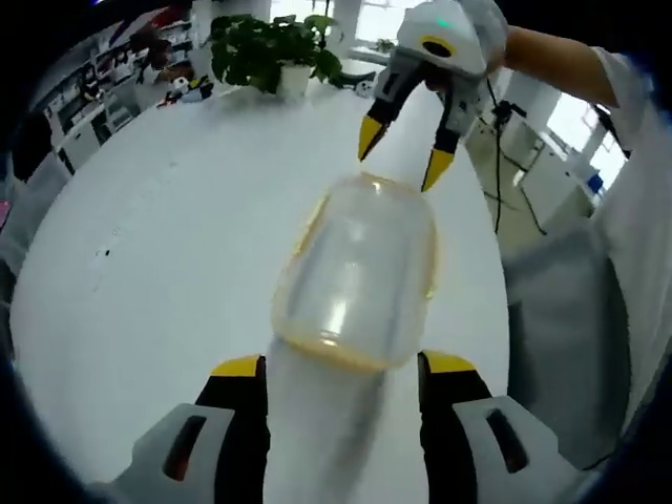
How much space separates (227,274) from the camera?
0.220 meters

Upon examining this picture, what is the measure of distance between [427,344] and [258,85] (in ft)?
2.153

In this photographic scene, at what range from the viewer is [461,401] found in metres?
0.059

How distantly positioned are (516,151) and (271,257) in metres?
3.910

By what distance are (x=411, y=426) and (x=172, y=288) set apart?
11.55 inches

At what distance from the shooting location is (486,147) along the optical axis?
2627mm

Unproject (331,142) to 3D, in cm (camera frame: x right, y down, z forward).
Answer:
(-2.0, -21.2, 39.0)

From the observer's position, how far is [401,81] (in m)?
0.162

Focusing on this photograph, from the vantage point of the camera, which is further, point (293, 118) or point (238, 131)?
point (293, 118)

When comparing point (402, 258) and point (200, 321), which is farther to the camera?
point (402, 258)

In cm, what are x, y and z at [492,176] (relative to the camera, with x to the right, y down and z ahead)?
(178.5, -89.9, 208.2)

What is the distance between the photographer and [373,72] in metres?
0.610

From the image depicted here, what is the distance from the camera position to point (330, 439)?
149 mm

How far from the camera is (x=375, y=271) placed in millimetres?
251

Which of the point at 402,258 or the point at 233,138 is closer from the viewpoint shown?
the point at 402,258

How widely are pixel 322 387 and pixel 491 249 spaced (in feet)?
1.048

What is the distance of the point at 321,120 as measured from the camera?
1.459 ft
